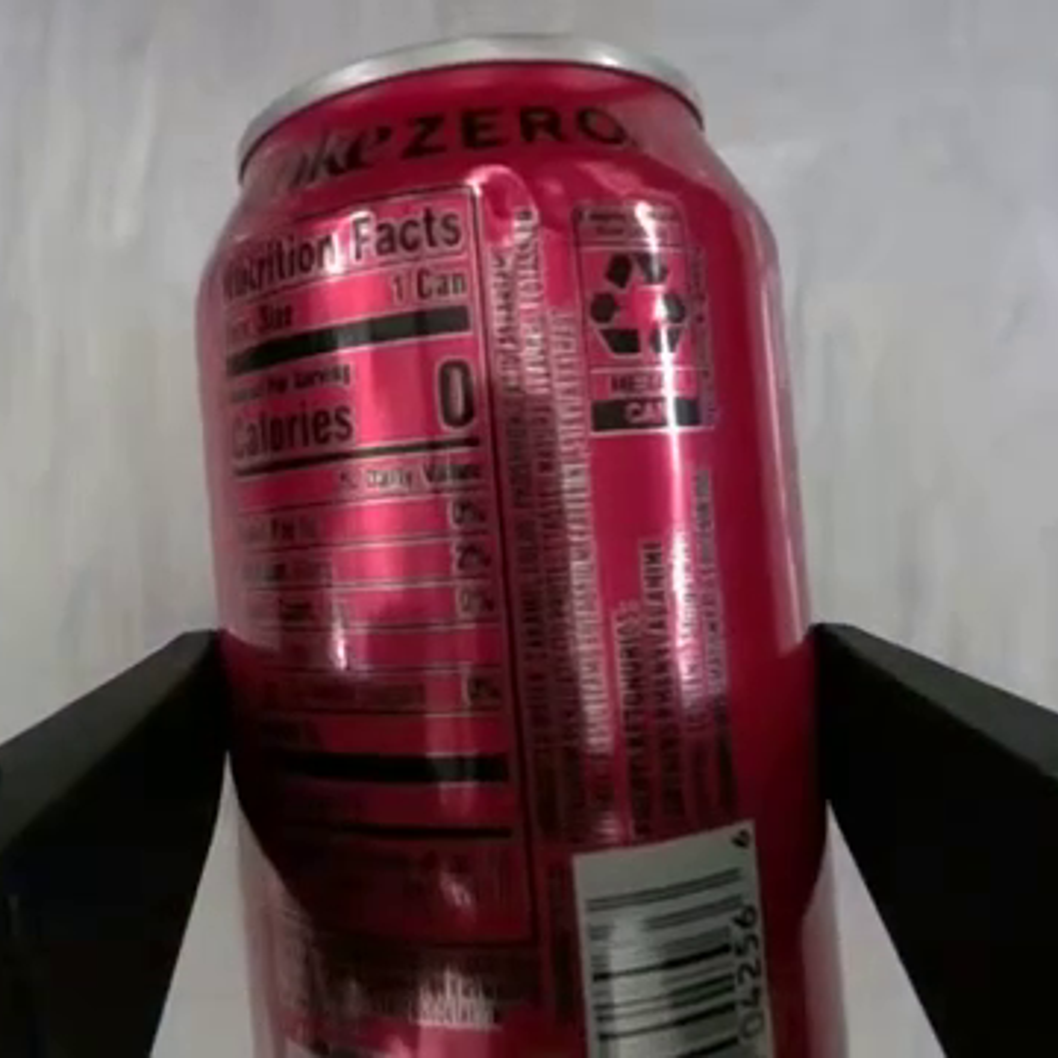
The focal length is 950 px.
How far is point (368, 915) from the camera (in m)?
0.078
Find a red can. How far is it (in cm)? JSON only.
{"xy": [501, 559], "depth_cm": 7.5}
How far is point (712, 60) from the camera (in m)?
0.131
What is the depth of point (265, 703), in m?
0.084
